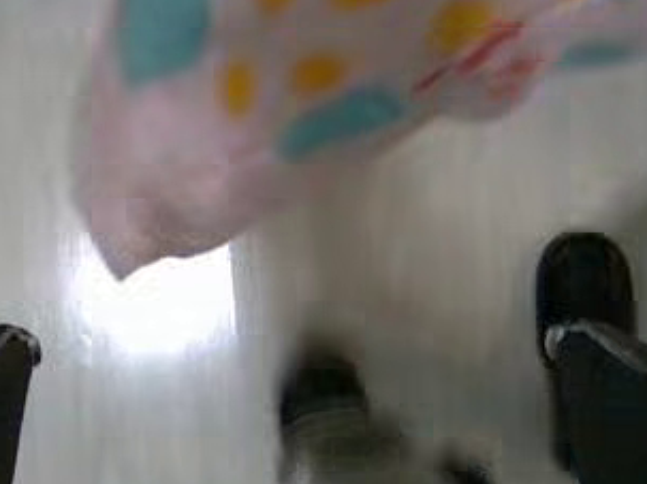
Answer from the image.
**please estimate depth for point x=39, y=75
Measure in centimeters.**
60.2 cm.

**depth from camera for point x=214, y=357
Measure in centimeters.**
61.9 cm.

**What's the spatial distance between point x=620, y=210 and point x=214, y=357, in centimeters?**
30.4 cm.

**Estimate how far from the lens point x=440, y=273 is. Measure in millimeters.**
630 mm.

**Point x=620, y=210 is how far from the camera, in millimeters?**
633 mm.

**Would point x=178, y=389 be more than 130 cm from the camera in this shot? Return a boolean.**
False

